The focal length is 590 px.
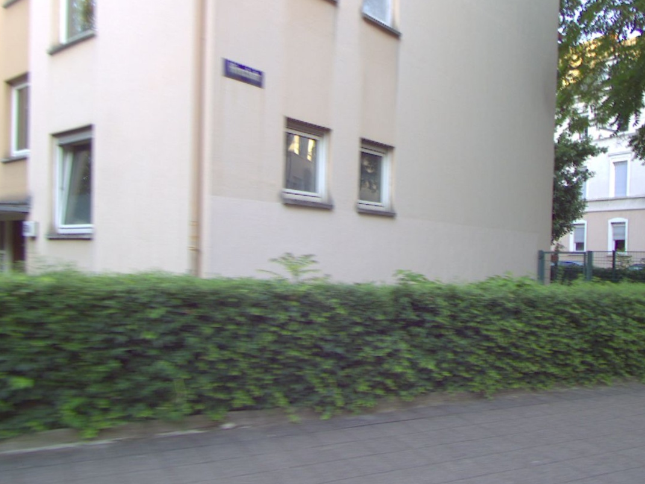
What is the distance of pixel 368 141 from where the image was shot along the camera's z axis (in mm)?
9398

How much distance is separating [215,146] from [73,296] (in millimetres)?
3018

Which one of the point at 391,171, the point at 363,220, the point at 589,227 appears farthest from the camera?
the point at 589,227

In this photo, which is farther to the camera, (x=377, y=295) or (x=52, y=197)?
(x=52, y=197)

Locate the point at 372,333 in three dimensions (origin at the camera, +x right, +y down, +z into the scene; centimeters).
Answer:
(46, 81, 546)

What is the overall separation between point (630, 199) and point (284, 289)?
3488cm

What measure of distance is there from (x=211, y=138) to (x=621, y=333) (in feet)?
17.3

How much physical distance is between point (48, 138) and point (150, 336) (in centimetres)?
608

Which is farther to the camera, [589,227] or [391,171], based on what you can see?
[589,227]

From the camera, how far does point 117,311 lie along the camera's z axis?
440cm

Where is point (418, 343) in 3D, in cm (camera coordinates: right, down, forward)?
(95, 96, 584)

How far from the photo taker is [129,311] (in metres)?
4.48

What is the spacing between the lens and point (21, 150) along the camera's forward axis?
10434mm

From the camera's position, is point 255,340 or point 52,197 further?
point 52,197

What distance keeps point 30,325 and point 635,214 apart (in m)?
36.3

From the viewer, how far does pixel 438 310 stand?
5.86 metres

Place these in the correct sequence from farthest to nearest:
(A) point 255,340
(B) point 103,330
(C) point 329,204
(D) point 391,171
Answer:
1. (D) point 391,171
2. (C) point 329,204
3. (A) point 255,340
4. (B) point 103,330

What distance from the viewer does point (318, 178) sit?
8.46 m

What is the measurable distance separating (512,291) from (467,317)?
651mm

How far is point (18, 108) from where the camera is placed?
1191cm

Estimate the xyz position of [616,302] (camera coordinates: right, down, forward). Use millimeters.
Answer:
(3409, 678, 6888)

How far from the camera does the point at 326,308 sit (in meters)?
5.26

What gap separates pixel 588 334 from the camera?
6840 mm
